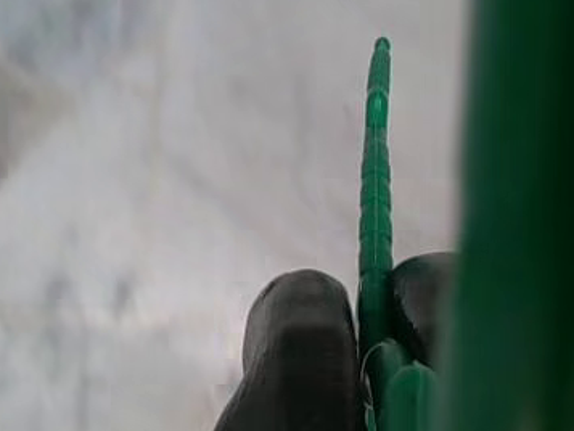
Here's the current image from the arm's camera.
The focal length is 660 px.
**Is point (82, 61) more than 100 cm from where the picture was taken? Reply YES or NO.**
NO.

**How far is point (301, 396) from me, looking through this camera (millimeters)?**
72

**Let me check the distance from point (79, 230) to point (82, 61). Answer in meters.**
0.177

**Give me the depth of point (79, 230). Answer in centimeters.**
70.7

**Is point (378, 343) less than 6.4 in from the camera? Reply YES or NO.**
YES.

